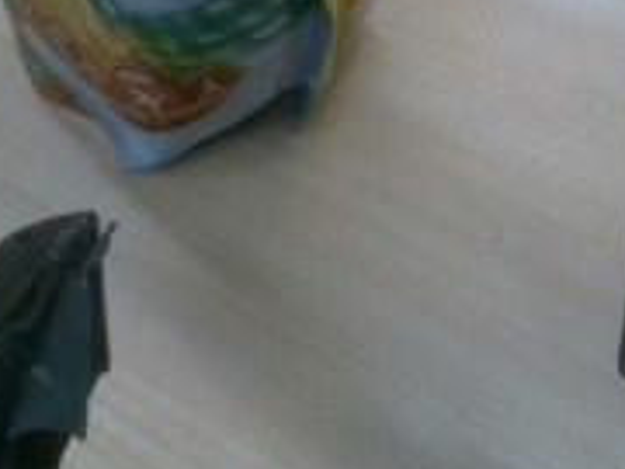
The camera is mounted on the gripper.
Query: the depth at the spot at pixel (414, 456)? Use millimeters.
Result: Roughly 142 millimeters.
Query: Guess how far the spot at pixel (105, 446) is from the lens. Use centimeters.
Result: 14.5 centimeters, roughly.
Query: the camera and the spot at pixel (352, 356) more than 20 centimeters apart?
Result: no
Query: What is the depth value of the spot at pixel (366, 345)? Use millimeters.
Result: Estimated at 153 millimeters.
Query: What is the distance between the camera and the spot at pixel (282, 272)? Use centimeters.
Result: Maybe 16.3 centimeters.
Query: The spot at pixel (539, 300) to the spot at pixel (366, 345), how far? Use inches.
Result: Somewhere around 1.5 inches.
